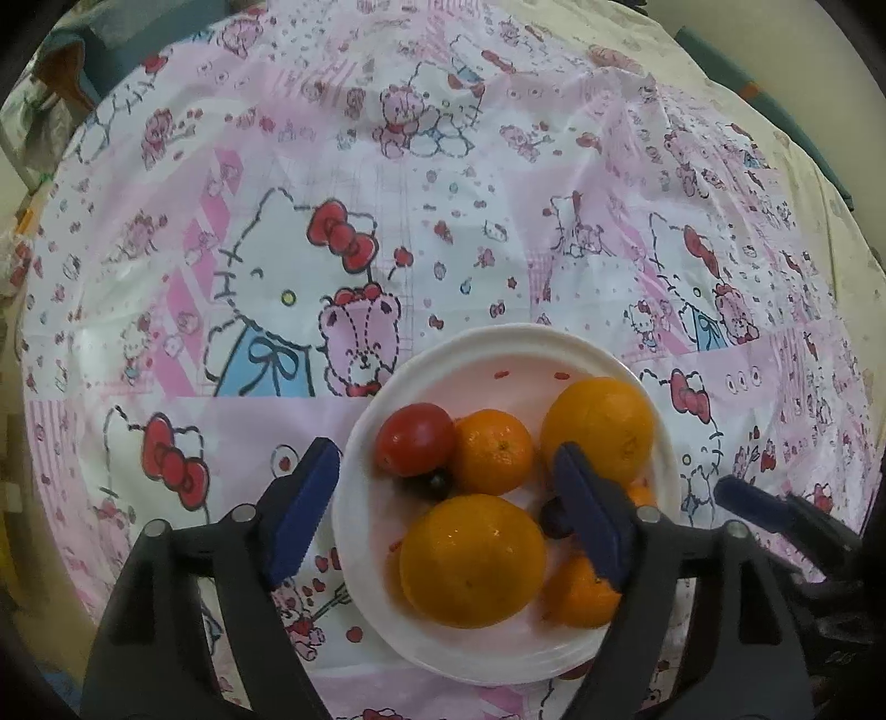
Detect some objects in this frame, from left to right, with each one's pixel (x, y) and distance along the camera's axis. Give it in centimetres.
- red tomato: [419, 438], 13.8 cm
- dark blueberry: [436, 486], 14.8 cm
- orange fruit: [473, 561], 11.1 cm
- orange fruit: [493, 453], 14.6 cm
- white plate: [520, 370], 18.8 cm
- dark blueberry: [554, 523], 15.8 cm
- orange fruit: [574, 596], 13.2 cm
- orange fruit: [612, 422], 14.2 cm
- orange fruit: [640, 493], 15.2 cm

